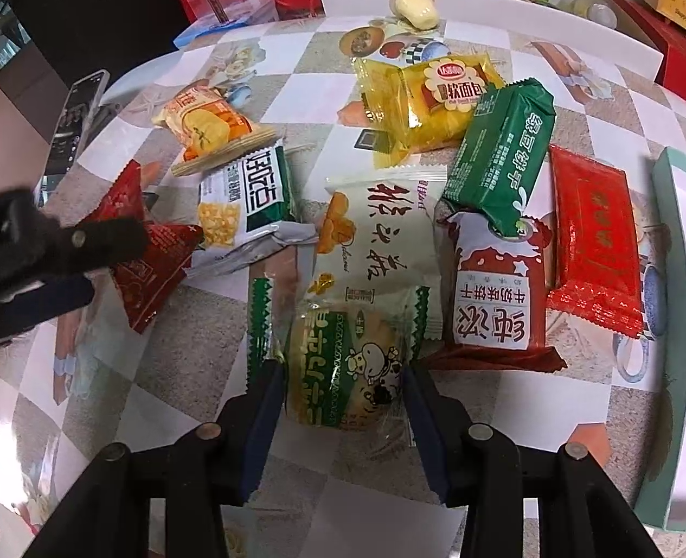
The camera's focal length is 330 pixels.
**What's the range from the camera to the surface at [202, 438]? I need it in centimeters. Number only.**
6.9

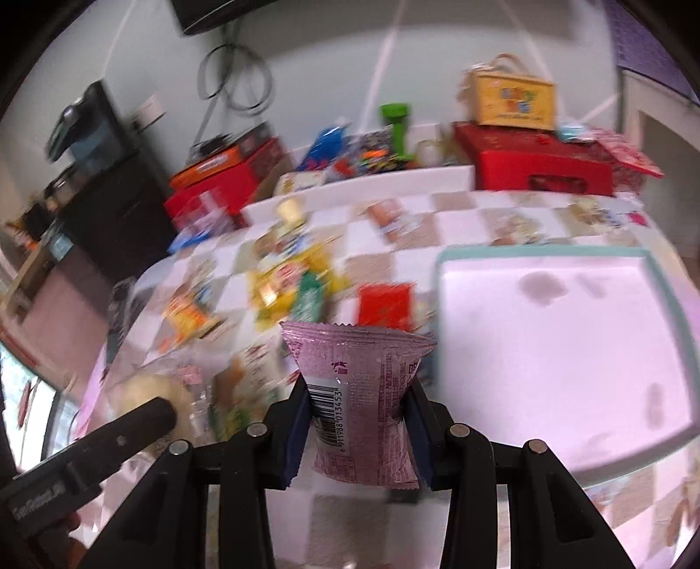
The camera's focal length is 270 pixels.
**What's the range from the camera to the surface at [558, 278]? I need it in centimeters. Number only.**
23.1

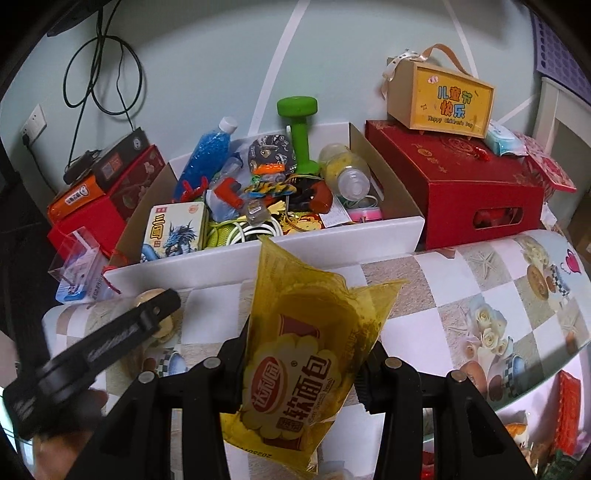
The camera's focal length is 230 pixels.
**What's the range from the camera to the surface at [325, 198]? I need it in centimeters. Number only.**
31.7

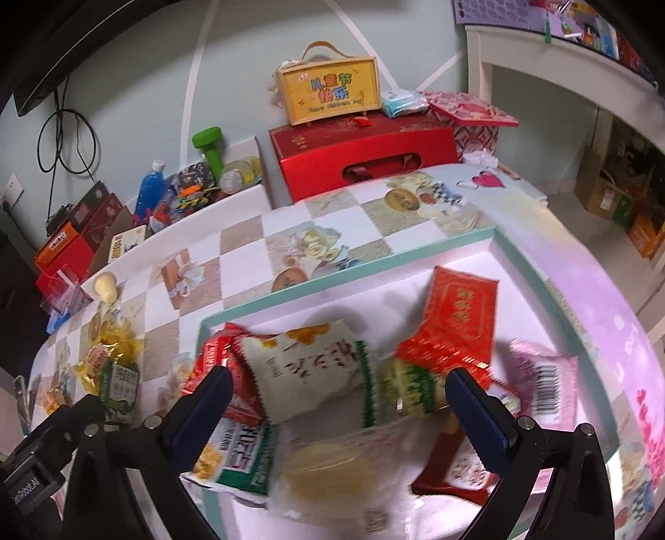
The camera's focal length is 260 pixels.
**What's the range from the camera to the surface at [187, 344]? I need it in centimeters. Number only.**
23.2

